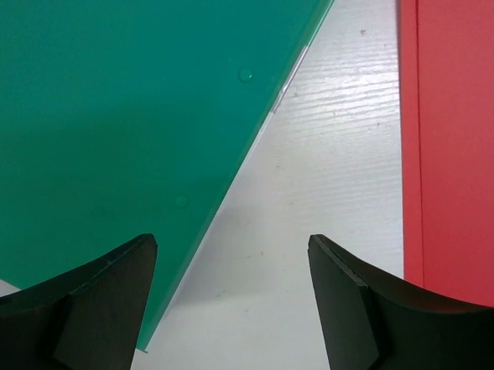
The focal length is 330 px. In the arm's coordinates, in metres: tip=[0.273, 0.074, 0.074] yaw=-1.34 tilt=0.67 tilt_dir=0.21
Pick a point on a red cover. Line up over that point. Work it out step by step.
Red cover: pixel (455, 42)
Where the gripper would land: (234, 205)
Error right in the image ≈ 0.137 m
Error up in the image ≈ 0.101 m
Image right, in the arm's axes = (cos(yaw), sin(yaw)) = (cos(-1.34), sin(-1.34)) = (0.229, -0.973)
Image up, in the arm's axes = (-sin(yaw), cos(yaw)) = (0.973, 0.229)
Move = error right × image right + error up × image up = 0.137 × (0.229, -0.973) + 0.101 × (0.973, 0.229) = (0.130, -0.110) m
Goal = tip + move = (0.273, 0.074) + (0.130, -0.110) = (0.403, -0.036) m
Distance to move = √(0.130² + (-0.110)²) = 0.170 m
Lined up before the move (within 0.02 m)? 0.170 ≥ 0.02, so no
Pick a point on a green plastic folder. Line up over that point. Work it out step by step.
Green plastic folder: pixel (122, 109)
Where the gripper would land: (234, 205)
Error right in the image ≈ -0.065 m
Error up in the image ≈ 0.064 m
Image right, in the arm's axes = (cos(yaw), sin(yaw)) = (cos(-1.34), sin(-1.34)) = (0.229, -0.973)
Image up, in the arm's axes = (-sin(yaw), cos(yaw)) = (0.973, 0.229)
Move = error right × image right + error up × image up = -0.065 × (0.229, -0.973) + 0.064 × (0.973, 0.229) = (0.047, 0.078) m
Goal = tip + move = (0.273, 0.074) + (0.047, 0.078) = (0.320, 0.152) m
Distance to move = √(0.047² + 0.078²) = 0.091 m
Lined up before the move (within 0.02 m)? 0.091 ≥ 0.02, so no
